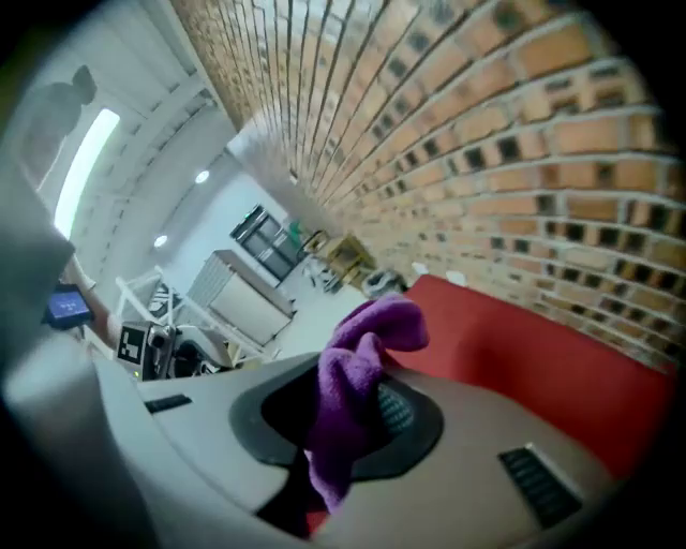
Between pixel (x=215, y=264) and pixel (x=276, y=128), what's closest to the camera?

Pixel (x=276, y=128)

depth of pixel (x=400, y=129)

About 0.32 meters

I'd like the distance from the camera to pixel (x=326, y=300).

About 2.37 meters

How much distance separates the camera from pixel (x=205, y=226)?

About 3.77 meters

camera distance: pixel (x=193, y=232) less than pixel (x=232, y=301)? Return a boolean.

False

How far would I have to move to get from pixel (x=205, y=226) to pixel (x=400, y=129) in a straight line?

About 5.43 meters

